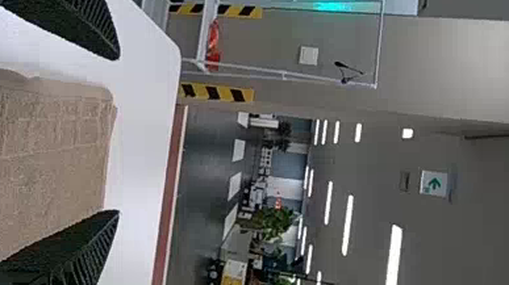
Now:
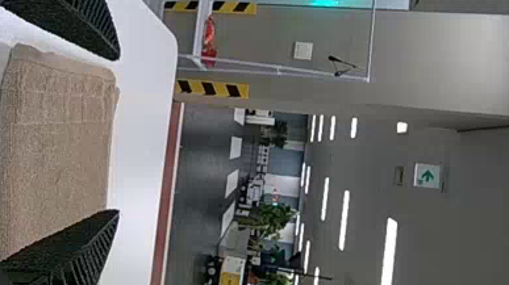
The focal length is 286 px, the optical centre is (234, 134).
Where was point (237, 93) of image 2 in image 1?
[241, 98]
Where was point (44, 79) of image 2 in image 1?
[30, 106]
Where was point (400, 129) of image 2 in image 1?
[406, 135]
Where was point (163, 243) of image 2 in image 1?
[165, 247]
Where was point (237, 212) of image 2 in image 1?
[239, 214]
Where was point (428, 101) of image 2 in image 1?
[436, 109]
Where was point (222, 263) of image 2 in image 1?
[224, 266]
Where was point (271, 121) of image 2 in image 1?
[275, 124]
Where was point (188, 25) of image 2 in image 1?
[193, 29]
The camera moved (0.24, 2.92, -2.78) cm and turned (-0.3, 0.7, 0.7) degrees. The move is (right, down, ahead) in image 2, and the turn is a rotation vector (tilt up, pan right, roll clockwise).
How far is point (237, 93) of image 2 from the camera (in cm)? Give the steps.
Same point in image 1: (241, 98)
Lens distortion: small
Without the rotation = (241, 98) rotated by (0.3, -0.7, -0.7) degrees = (237, 96)
Shift in y = 96 - 93 = 3 px, too small to triangulate
Estimated depth ≈ 214.0 cm
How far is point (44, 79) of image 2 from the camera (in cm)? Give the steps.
Same point in image 1: (30, 106)
Lens distortion: small
Without the rotation = (30, 106) rotated by (0.3, -0.7, -0.7) degrees = (24, 107)
Shift in y = 107 - 79 = 28 px
Pixels from centre = 107 - 134 = -27 px
Depth = (focal length × move down - pixels from centre × move ahead) / shift = (286 × 2.92 - (-27) × (-2.78)) / 28 = (835.12 - 75.06) / 28 = 760.06 / 28 = 27.1 cm
